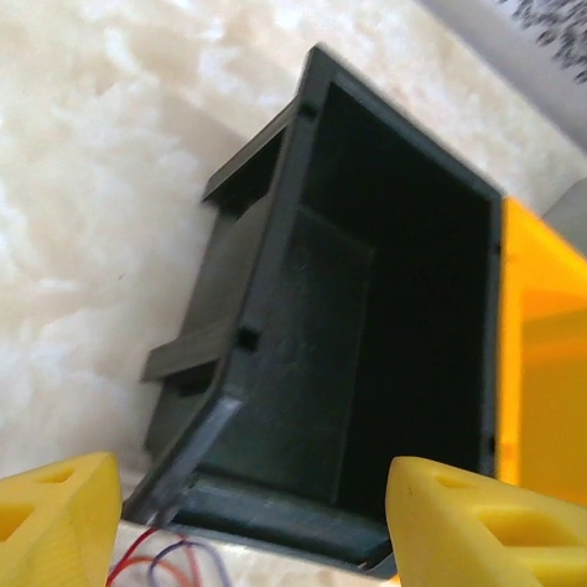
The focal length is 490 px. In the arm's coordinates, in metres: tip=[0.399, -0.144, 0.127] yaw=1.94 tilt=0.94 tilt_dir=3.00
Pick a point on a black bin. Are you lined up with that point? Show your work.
Black bin: pixel (331, 353)
Where the gripper would land if lowered vertically: (90, 470)
Gap right in the image ≈ 0.117 m
Gap up in the image ≈ 0.058 m
Image right, in the arm's axes = (cos(yaw), sin(yaw)) = (cos(1.94), sin(1.94)) = (-0.361, 0.933)
Image up, in the arm's axes = (-sin(yaw), cos(yaw)) = (-0.933, -0.361)
Move = gap right * image right + gap up * image up = 0.117 * (-0.361, 0.933) + 0.058 * (-0.933, -0.361) = (-0.096, 0.088) m
Goal = tip + move = (0.399, -0.144) + (-0.096, 0.088) = (0.303, -0.056) m
Length of the move = sqrt((-0.096)^2 + 0.088^2) = 0.130 m
Lined up (within 0.02 m)? 0.130 >= 0.02, so no
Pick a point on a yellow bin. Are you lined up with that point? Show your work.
Yellow bin: pixel (571, 445)
Where the gripper would land if lowered vertically: (90, 470)
Gap right in the image ≈ 0.248 m
Gap up in the image ≈ 0.012 m
Image right, in the arm's axes = (cos(yaw), sin(yaw)) = (cos(1.94), sin(1.94)) = (-0.361, 0.933)
Image up, in the arm's axes = (-sin(yaw), cos(yaw)) = (-0.933, -0.361)
Move = gap right * image right + gap up * image up = 0.248 * (-0.361, 0.933) + 0.012 * (-0.933, -0.361) = (-0.101, 0.227) m
Goal = tip + move = (0.399, -0.144) + (-0.101, 0.227) = (0.298, 0.083) m
Length of the move = sqrt((-0.101)^2 + 0.227^2) = 0.248 m
Lined up (within 0.02 m)? 0.248 >= 0.02, so no
